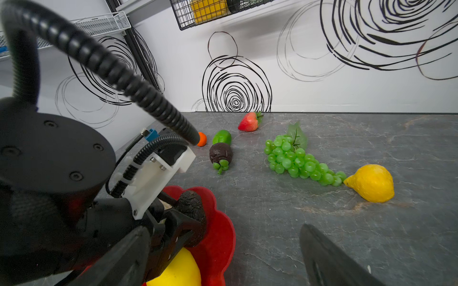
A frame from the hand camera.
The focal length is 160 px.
Operator: Is the fingertip distance to the dark avocado @ (192, 206) shorter than 8.8 centimeters?
Robot: nope
Operator: Distance from the end of the fingers to the yellow lemon @ (178, 272), please. (in centimeters) Roughly is fine. Reply in plain English.
Robot: It measures 16 centimeters.
